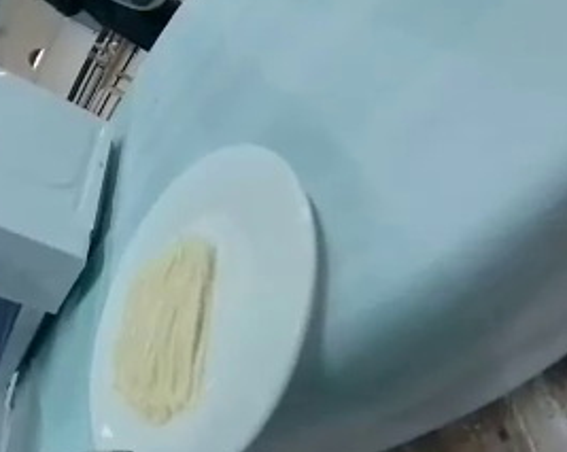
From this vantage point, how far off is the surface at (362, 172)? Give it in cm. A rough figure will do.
10 centimetres
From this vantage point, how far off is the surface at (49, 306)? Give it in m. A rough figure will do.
0.24 metres
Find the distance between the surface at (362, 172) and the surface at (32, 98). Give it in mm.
444 millimetres
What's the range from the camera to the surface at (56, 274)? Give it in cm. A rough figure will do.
22 centimetres
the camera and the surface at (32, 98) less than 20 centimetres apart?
no
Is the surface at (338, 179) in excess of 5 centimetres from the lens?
yes
